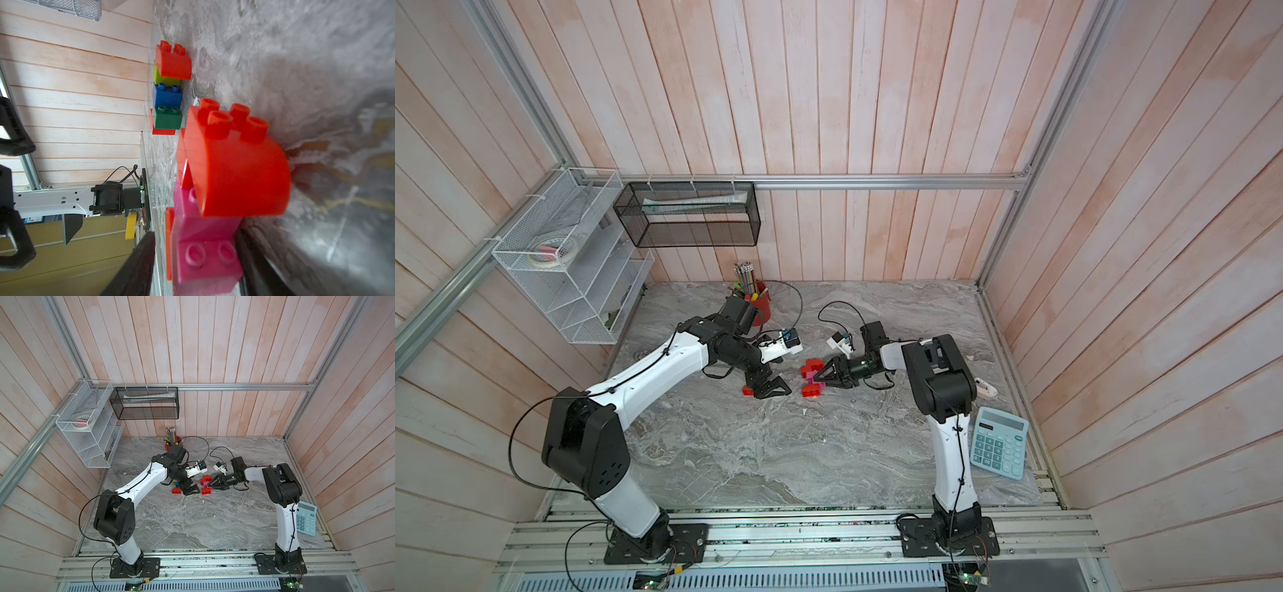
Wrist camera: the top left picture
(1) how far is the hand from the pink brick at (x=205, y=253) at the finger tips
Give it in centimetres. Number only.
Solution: 2.3
